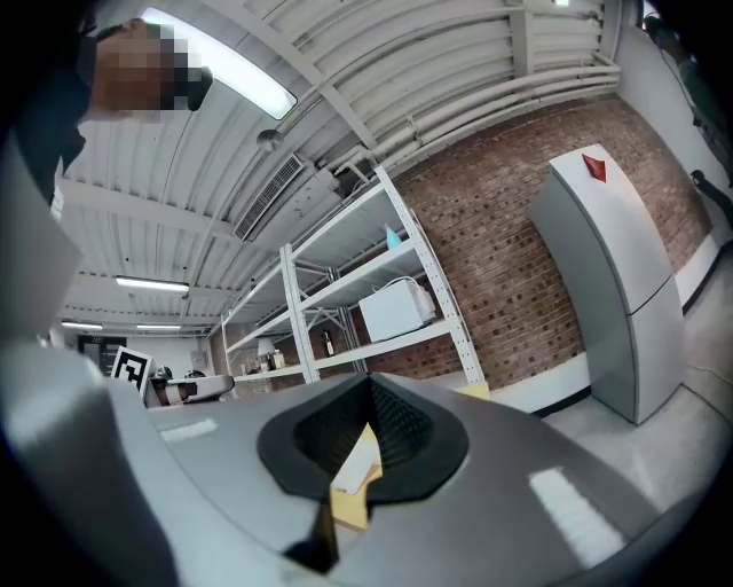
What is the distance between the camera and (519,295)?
1033mm

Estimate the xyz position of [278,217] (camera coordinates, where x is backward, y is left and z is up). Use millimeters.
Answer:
(-1652, 1003, 759)

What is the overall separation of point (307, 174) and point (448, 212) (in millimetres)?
1317

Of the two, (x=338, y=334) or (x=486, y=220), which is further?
(x=338, y=334)

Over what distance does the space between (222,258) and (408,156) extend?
2957mm

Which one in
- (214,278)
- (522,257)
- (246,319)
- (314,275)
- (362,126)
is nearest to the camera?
(522,257)

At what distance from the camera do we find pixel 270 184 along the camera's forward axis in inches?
53.09

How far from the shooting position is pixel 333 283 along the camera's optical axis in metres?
1.013

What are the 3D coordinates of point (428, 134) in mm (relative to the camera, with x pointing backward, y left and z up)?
(-1177, -498, 1341)

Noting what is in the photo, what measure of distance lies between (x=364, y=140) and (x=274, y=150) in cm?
79.3

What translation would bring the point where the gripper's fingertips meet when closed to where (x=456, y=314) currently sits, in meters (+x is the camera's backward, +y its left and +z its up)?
(-0.565, -0.358, -0.059)

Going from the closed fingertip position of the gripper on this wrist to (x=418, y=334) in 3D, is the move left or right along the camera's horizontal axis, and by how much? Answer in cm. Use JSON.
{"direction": "right", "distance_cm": 21.5}

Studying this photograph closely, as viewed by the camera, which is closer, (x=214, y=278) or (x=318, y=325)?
(x=318, y=325)

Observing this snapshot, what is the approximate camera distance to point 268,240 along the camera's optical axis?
1.902 meters

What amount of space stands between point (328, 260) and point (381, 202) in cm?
74.3

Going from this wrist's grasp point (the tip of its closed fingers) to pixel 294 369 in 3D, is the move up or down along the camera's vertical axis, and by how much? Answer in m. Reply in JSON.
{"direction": "down", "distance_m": 0.549}

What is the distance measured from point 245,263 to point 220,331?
294.0 centimetres

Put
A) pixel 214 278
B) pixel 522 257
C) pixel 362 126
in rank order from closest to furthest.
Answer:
pixel 522 257 → pixel 362 126 → pixel 214 278

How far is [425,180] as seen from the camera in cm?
145.5

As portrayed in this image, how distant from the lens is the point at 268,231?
1.767 metres

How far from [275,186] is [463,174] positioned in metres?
1.729

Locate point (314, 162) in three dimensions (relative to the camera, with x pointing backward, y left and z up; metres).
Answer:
(-1.503, 0.595, 1.295)

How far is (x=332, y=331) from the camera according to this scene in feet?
5.930

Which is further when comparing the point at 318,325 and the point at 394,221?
the point at 318,325

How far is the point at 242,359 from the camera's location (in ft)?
8.872

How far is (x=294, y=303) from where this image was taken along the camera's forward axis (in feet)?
3.917

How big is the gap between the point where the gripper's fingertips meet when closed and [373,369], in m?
1.592
